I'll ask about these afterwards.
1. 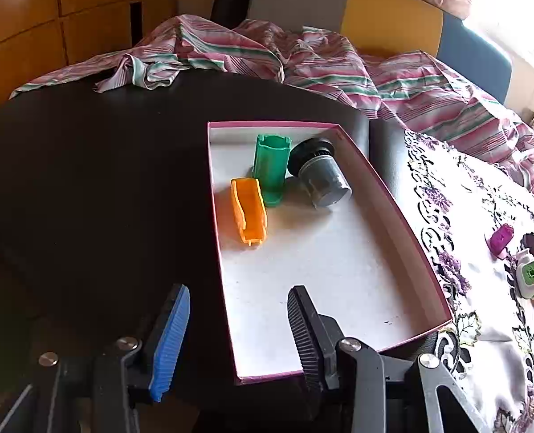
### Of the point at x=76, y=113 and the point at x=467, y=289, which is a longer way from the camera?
The point at x=76, y=113.

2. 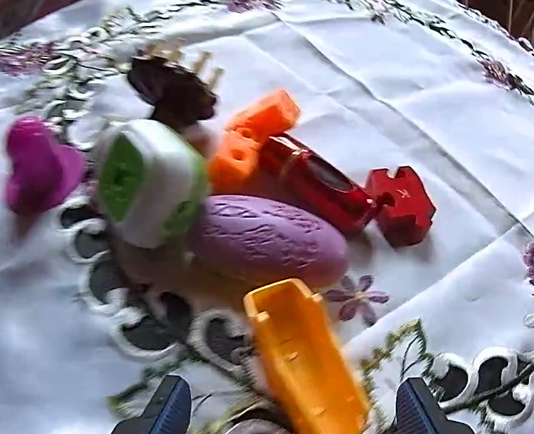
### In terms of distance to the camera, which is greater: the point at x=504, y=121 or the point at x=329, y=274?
The point at x=504, y=121.

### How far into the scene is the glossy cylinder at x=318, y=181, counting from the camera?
Around 20cm.

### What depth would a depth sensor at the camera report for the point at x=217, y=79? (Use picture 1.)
Around 53cm.

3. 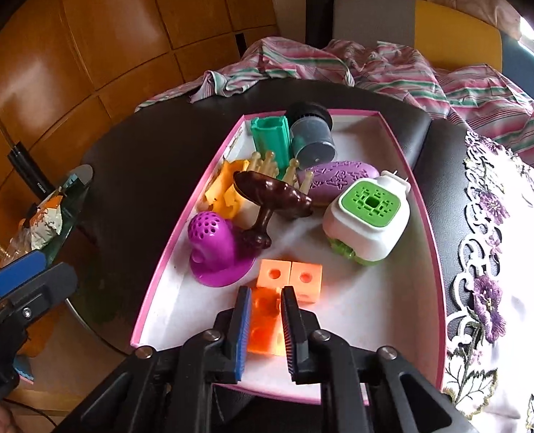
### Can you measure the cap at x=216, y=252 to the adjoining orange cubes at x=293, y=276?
Around 6cm.

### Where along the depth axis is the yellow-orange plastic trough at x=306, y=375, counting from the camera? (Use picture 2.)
Around 14cm.

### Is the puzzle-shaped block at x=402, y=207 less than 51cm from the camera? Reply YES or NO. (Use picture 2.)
YES.

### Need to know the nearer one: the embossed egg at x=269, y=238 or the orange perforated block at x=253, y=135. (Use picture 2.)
The embossed egg.

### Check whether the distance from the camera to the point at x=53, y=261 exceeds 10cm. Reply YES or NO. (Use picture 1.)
YES.

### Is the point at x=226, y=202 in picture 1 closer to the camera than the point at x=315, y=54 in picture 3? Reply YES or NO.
YES.

